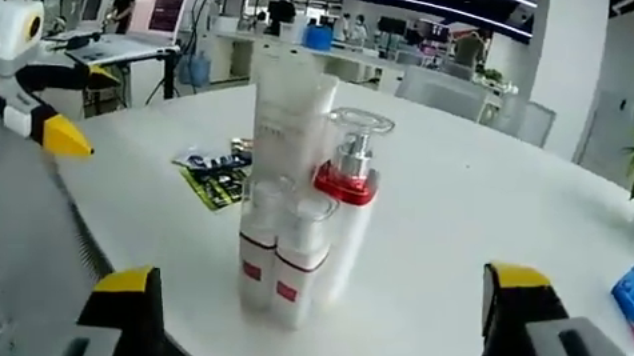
### the small bottle at [303, 235] how wide
Report lengths in cm.
About 3.0 cm

### What's the distance from my viewpoint to the small bottle at [303, 235], in cm?
About 15.0 cm

